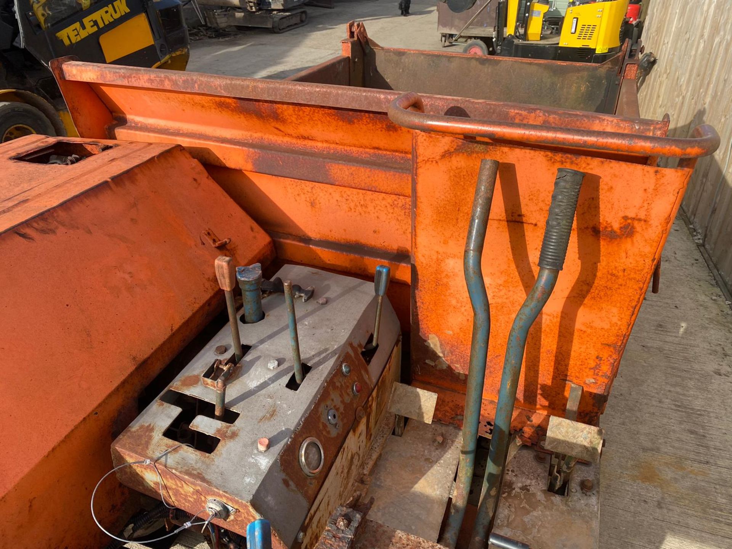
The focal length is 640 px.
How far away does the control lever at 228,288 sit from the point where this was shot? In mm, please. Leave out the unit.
852

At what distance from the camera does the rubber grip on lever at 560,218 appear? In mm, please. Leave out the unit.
803

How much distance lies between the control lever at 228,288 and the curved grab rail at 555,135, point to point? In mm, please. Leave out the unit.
463

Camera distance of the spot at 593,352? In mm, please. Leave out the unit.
979

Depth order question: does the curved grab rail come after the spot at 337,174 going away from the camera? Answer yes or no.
no

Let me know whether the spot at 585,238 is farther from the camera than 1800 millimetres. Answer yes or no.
no

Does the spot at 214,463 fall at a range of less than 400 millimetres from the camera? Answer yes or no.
no

